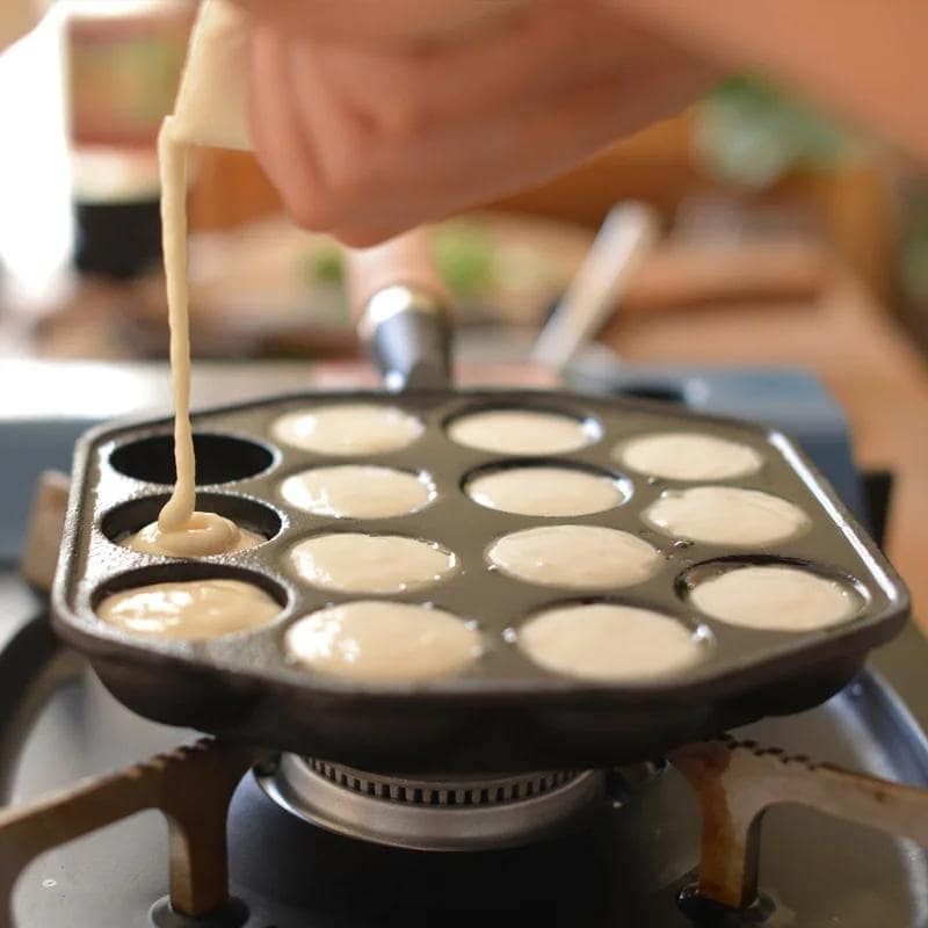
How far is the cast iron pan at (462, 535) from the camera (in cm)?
49.9
